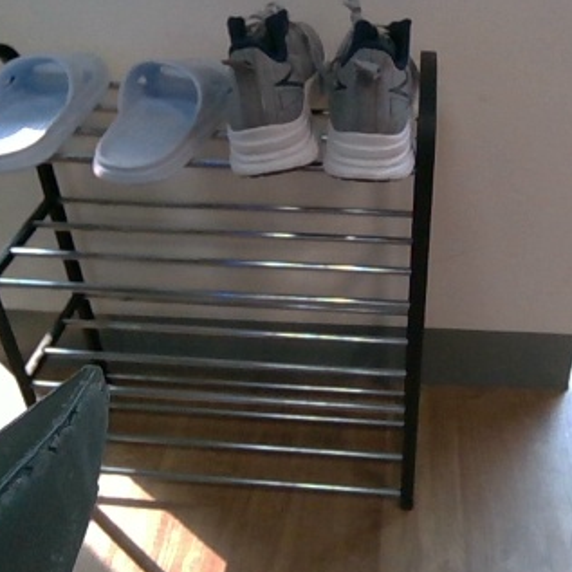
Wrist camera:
Could you figure out which of the shoe rack at <302, 369> and the pale blue slide at <174, 101> is farther away?
Answer: shoe rack
For a two-finger grasp, how wide is the pale blue slide at <174, 101>? I need it in centimeters.
Answer: 9.4
how far between the shoe rack at <302, 369> and the pale blue slide at <174, 101>
I need it in centimeters.
Answer: 50.3
